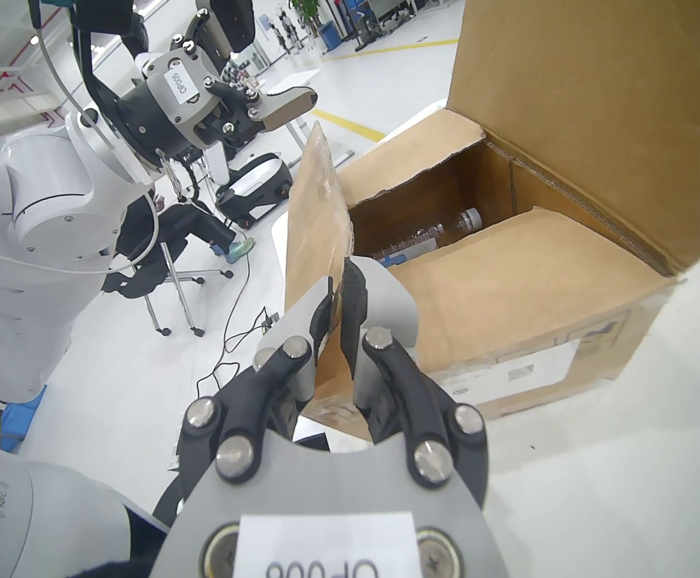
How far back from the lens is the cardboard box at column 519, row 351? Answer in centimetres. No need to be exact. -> Approximately 14 cm.
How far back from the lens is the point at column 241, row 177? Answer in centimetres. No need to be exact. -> Approximately 228 cm.
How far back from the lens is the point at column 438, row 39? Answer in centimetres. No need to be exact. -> Approximately 279 cm.
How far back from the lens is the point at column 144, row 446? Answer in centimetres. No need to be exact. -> Approximately 144 cm.
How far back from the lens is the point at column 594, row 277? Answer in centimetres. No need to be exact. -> Approximately 13 cm.
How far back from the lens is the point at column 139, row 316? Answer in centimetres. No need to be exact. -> Approximately 250 cm.
